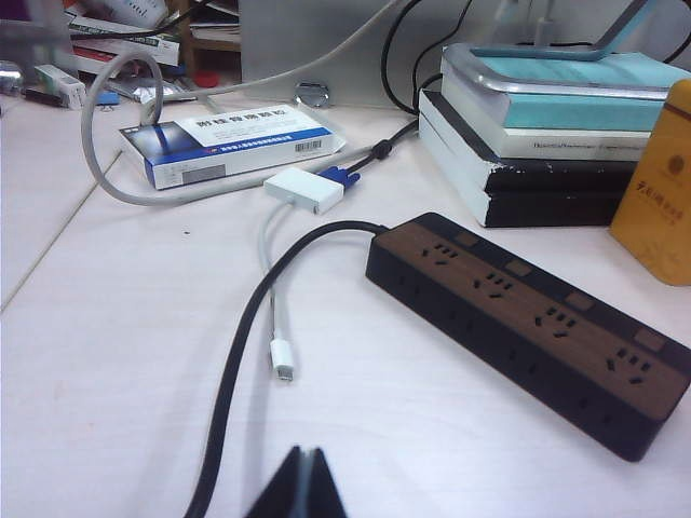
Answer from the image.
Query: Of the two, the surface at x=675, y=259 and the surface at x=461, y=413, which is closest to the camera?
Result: The surface at x=461, y=413
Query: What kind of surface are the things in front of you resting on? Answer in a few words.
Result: A pale tabletop
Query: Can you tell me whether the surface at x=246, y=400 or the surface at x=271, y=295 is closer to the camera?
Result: The surface at x=246, y=400
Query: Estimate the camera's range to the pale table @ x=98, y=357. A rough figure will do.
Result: 27 cm
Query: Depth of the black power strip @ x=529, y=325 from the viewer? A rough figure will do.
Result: 28 cm
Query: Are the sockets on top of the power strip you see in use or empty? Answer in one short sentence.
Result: The sockets on top are empty.
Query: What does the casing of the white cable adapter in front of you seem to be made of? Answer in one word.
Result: Plastic
